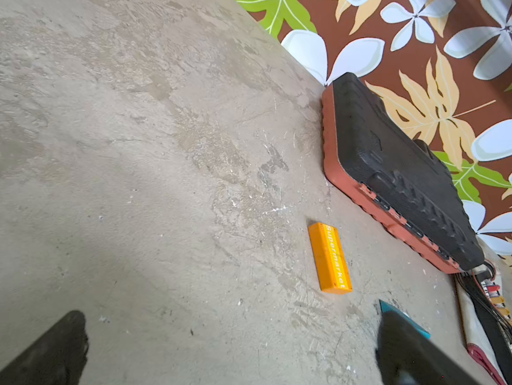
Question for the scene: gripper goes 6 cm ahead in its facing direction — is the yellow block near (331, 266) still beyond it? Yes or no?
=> Yes
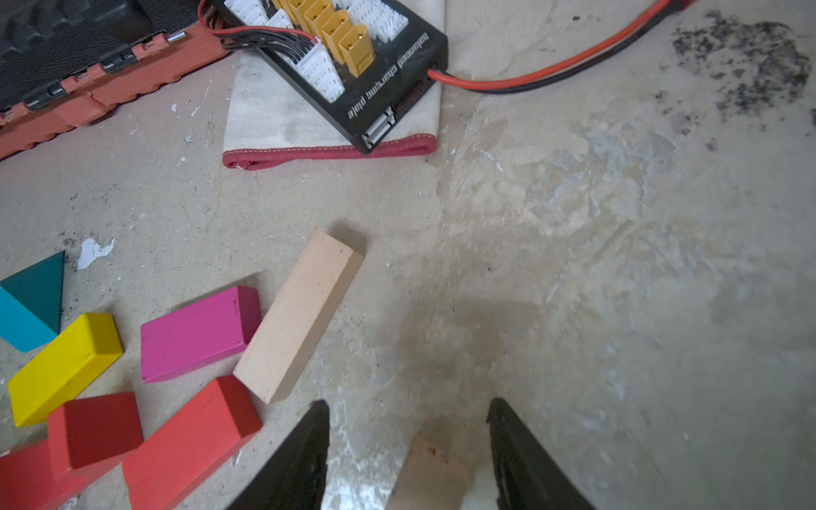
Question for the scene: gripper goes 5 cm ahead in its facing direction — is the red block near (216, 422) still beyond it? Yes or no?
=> No
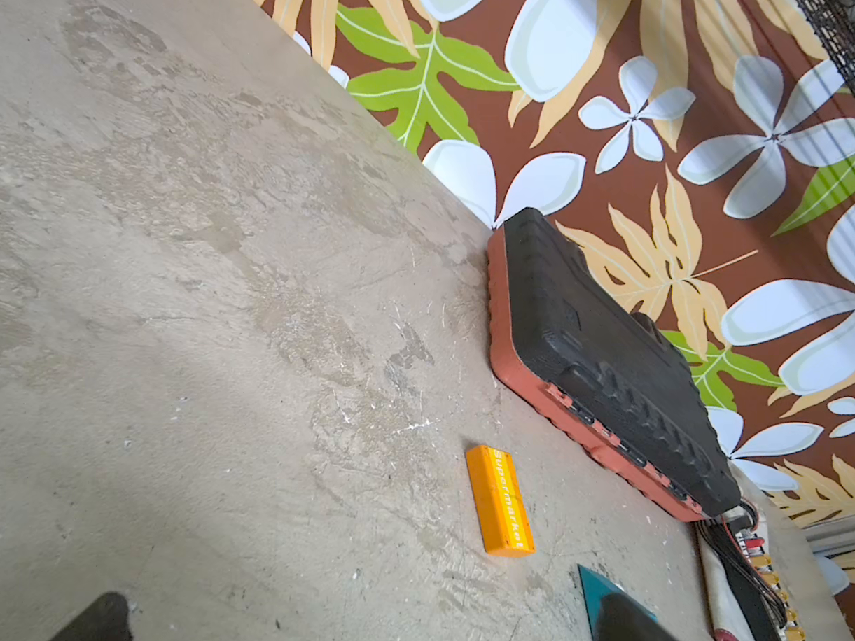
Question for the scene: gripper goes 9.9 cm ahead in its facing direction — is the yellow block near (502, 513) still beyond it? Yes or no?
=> Yes
